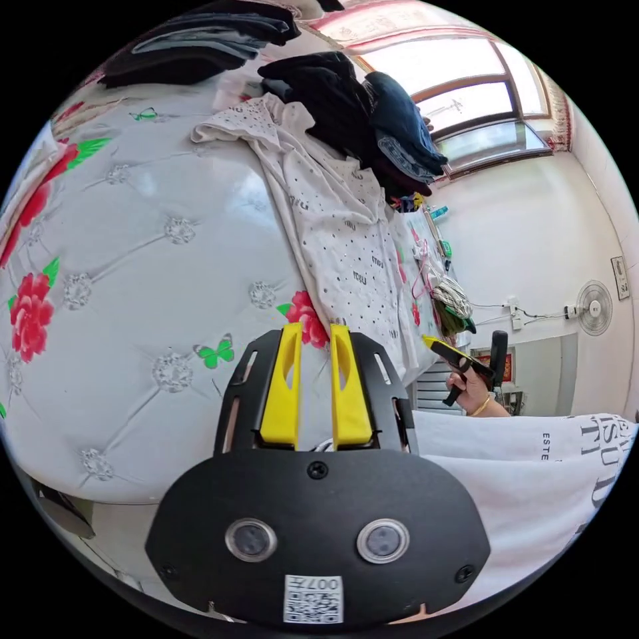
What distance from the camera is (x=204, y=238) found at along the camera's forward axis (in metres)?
0.17

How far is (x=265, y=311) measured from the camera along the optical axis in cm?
21.9

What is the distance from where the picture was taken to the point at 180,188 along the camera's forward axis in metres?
0.15

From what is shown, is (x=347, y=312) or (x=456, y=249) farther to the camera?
(x=456, y=249)

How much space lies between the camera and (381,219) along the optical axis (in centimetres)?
52.6

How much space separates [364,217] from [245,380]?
489mm

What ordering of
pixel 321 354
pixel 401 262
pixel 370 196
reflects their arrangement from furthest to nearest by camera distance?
pixel 401 262
pixel 370 196
pixel 321 354

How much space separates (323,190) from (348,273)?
19.8cm

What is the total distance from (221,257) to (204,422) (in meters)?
0.17

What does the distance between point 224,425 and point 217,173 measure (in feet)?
0.99

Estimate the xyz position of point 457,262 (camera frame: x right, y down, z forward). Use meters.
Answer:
(1.564, -0.725, 1.757)

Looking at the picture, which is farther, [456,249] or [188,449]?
[456,249]

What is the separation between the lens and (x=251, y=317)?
204mm

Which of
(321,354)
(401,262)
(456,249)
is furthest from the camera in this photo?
(456,249)

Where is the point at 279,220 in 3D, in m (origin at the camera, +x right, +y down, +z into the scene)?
(-0.063, -0.159, 0.255)

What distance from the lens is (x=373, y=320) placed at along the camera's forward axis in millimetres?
370

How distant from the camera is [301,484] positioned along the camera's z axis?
0.04 m

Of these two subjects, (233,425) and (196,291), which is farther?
(196,291)

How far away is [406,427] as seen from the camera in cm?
6.4

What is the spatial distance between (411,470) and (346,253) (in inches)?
14.16

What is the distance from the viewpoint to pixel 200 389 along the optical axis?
149 mm

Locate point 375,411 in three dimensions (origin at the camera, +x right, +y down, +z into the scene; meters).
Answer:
(0.022, 0.035, 0.070)

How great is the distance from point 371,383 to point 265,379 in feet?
0.16
